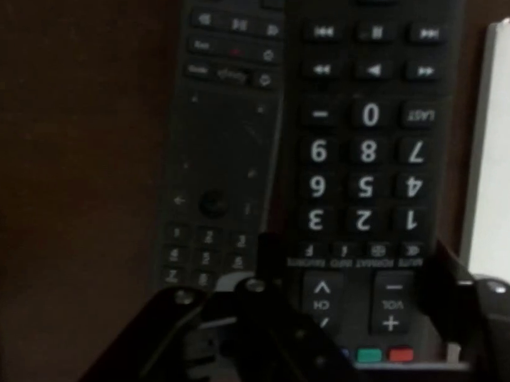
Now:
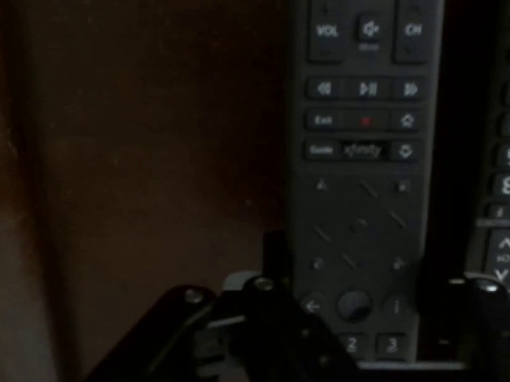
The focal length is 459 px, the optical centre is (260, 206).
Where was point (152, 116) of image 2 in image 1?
[63, 97]
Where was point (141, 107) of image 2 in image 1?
[53, 89]
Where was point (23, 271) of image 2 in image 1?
out of view
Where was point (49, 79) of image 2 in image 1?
out of view
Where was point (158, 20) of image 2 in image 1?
[69, 11]
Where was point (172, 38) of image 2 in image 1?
[82, 28]
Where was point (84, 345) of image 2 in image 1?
out of view
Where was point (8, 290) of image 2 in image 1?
out of view
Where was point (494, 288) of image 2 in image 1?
on the gripper
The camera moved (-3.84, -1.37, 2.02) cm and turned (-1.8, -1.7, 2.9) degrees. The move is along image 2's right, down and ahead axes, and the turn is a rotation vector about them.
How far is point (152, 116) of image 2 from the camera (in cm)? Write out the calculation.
Same point in image 1: (63, 97)
Lens distortion: small
Without the rotation = (63, 97) rotated by (1.8, 1.7, -2.9) degrees = (72, 93)
Parallax in x = 72 - 152 = -80 px
Pixels from centre = 72 - 260 = -188 px
Depth = (focal length × move right - pixels from centre × move ahead) / parallax = (459 × (-3.84) - (-188) × 2.02) / (-80) = (-1762.56 - (-379.76)) / (-80) = -1382.8 / (-80) = 17.3 cm
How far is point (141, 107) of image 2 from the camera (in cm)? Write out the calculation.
Same point in image 1: (53, 89)
Lens distortion: small
Without the rotation = (53, 89) rotated by (1.8, 1.7, -2.9) degrees = (62, 85)
Parallax in x = 62 - 141 = -79 px
Pixels from centre = 62 - 260 = -198 px
Depth = (focal length × move right - pixels from centre × move ahead) / parallax = (459 × (-3.84) - (-198) × 2.02) / (-79) = (-1762.56 - (-399.96)) / (-79) = -1362.6 / (-79) = 17.2 cm
